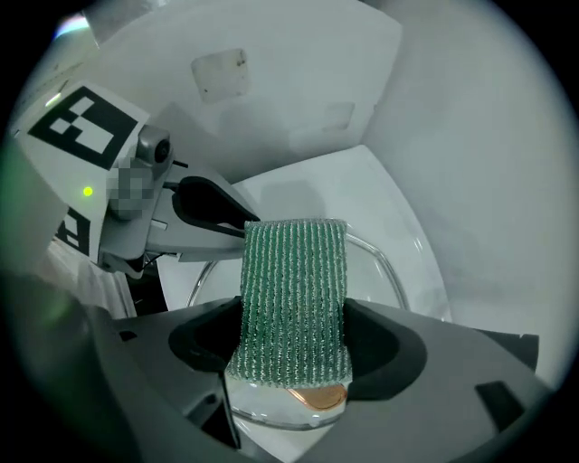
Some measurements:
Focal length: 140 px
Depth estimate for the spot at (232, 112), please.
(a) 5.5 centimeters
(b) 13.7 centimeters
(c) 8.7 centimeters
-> (b) 13.7 centimeters
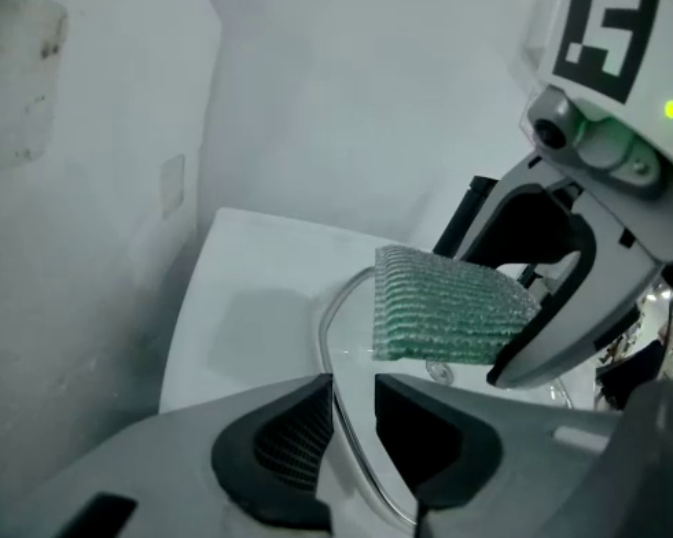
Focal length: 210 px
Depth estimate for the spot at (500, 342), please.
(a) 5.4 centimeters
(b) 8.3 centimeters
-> (b) 8.3 centimeters
